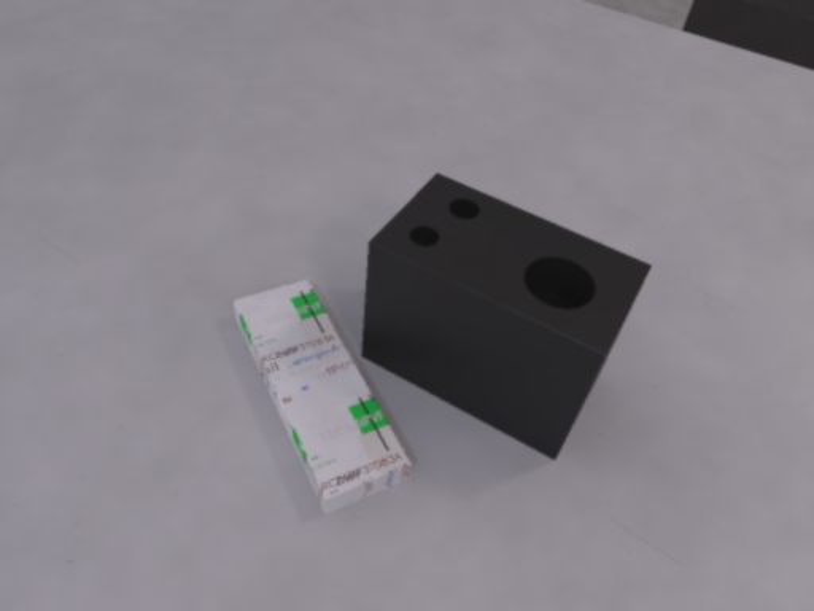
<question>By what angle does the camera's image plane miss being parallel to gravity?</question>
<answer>48°</answer>
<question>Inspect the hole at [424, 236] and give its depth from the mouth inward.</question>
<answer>8 mm</answer>
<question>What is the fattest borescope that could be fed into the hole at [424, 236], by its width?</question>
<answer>13 mm</answer>
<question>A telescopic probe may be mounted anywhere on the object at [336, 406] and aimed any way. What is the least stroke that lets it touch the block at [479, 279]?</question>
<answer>9 mm</answer>
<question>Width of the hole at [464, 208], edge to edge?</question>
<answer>14 mm</answer>
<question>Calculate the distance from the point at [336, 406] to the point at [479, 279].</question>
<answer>88 mm</answer>
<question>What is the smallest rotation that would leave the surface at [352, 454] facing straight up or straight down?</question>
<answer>0°</answer>
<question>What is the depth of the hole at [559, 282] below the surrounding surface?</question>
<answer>20 mm</answer>
